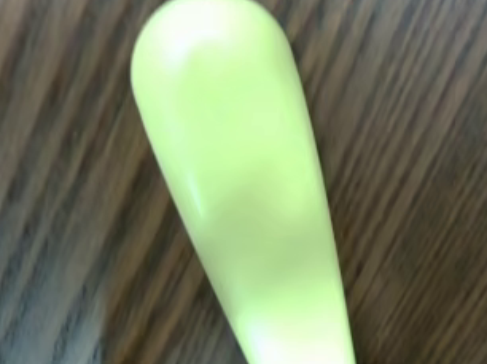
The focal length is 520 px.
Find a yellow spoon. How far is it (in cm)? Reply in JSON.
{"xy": [214, 72], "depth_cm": 6.8}
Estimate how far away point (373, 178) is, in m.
0.083
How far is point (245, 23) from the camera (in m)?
0.068
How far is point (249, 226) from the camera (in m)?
0.075
